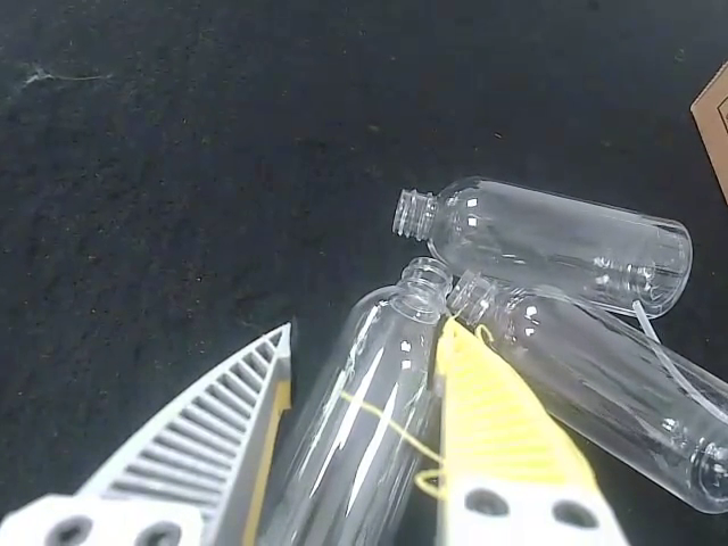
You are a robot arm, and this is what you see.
<question>which one closer to camera, the uncapped bottle at (382,410) or the black counter at (172,172)?</question>
<answer>Should be the uncapped bottle.</answer>
<question>Estimate the camera's range to the spot at pixel (35,283). Roughly is fine.</question>
<answer>About 20cm.</answer>
<question>checking depth order, the spot at pixel (482,143) or the spot at pixel (44,396) nearer the camera?</question>
<answer>The spot at pixel (44,396) is the nearer one.</answer>
<question>What is the true 3D distance from the uncapped bottle at (382,410) to the spot at pixel (44,396)? Roughly is fine.</question>
<answer>approx 12cm</answer>
<question>What's the camera's distance to the spot at pixel (189,314)? Roughly is fine.</question>
<answer>Its depth is about 20cm.</answer>
